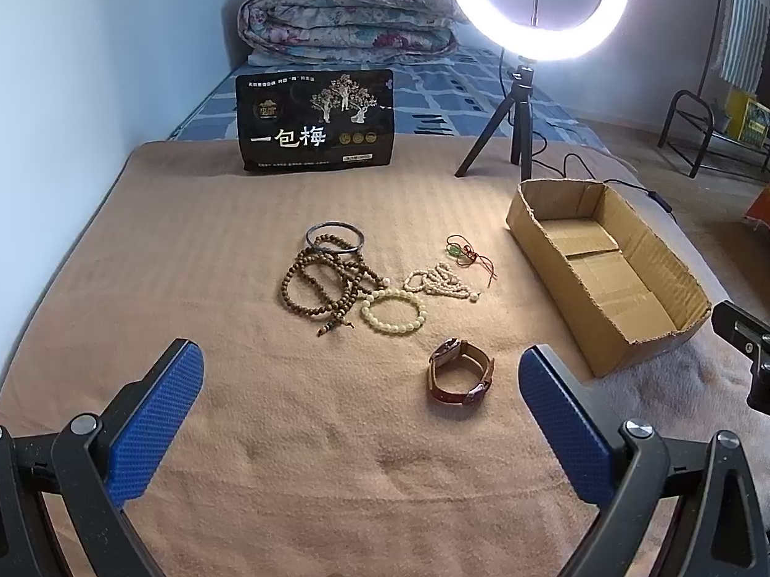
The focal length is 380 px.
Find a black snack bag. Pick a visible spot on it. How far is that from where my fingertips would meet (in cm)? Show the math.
Where the fingertips would meet: pixel (357, 335), depth ≈ 13.1 cm
Black snack bag: pixel (299, 119), depth ≈ 54.0 cm
Ahead = object depth − fingertip depth = 54.0 − 13.1 = 40.9 cm
Right of the fingertips ≈ -8.6 cm
Down from the fingertips ≈ -20.9 cm
Total distance = √(ahead² + right² + down²) = √(40.9² + (-8.6)² + (-20.9)²) = 46.7 cm
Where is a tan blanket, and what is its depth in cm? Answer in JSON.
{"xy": [312, 458], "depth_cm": 26.0}
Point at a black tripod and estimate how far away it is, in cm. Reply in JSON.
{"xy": [518, 99], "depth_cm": 48.8}
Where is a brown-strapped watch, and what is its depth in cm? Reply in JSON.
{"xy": [453, 347], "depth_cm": 31.9}
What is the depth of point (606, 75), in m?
1.583
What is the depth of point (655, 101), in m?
1.623
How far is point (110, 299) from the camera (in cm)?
36.7
